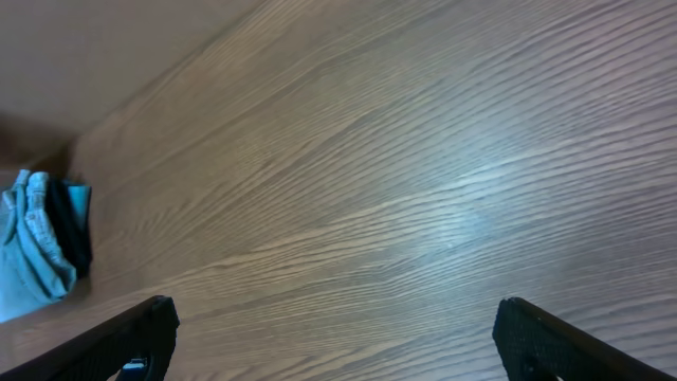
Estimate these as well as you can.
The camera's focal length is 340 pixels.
### What's the length of the vector from point (647, 289) to point (578, 359) in cm?
About 35.4 cm.

### What's the length of the vector from point (394, 113) to point (370, 178) in cm?
About 8.8 cm.

### What's the length of the vector from point (445, 348) to point (143, 31) in cm?
About 63.8 cm.

### How far is point (578, 359) from where the picture was taken in cm?
Somewhere near 6.4 cm.

### Estimate depth: point (370, 178). Measure in cm.
Maybe 44.7 cm.

### Which one is more in the foreground, point (445, 348) or point (647, 289)?
Point (647, 289).

